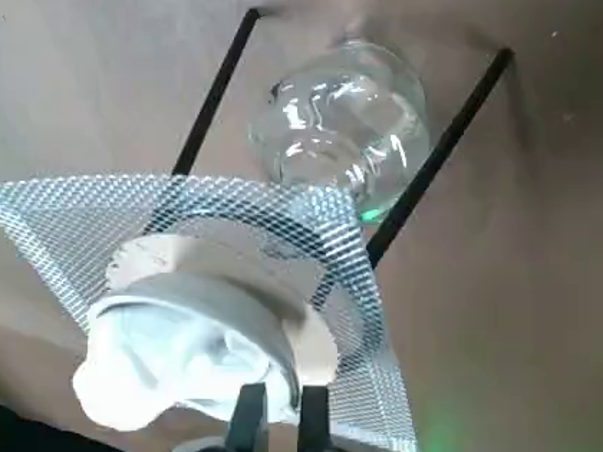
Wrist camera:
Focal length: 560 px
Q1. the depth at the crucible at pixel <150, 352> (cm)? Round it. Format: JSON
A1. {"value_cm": 15}

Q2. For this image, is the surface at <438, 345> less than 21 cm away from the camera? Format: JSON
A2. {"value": false}

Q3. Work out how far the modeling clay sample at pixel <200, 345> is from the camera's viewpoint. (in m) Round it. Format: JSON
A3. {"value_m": 0.15}

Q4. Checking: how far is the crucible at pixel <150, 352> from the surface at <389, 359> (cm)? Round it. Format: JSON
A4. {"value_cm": 7}

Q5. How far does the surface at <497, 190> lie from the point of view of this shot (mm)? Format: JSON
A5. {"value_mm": 265}

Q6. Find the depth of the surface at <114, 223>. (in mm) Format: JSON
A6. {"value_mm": 168}

